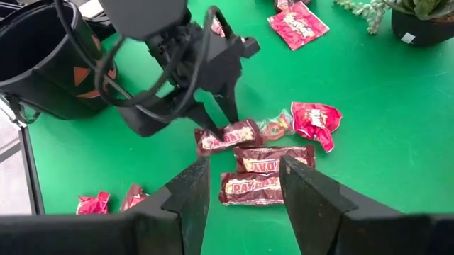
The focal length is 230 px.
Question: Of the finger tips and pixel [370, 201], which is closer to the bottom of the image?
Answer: pixel [370, 201]

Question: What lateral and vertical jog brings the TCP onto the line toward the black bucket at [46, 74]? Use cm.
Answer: 25 centimetres to the left, 1 centimetre up

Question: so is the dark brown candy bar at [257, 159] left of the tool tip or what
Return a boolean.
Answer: false

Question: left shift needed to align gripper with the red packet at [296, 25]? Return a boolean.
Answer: false

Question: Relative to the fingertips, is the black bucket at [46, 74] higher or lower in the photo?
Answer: higher

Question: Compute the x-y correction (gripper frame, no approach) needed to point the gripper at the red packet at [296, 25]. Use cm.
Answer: 11 centimetres to the right; 8 centimetres up

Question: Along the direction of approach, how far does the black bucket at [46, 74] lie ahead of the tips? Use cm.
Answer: roughly 21 centimetres

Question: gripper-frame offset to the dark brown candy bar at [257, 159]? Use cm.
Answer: 3 centimetres to the right; 9 centimetres down; 16 centimetres forward

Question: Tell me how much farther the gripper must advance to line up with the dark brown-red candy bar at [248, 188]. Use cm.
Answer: roughly 14 centimetres

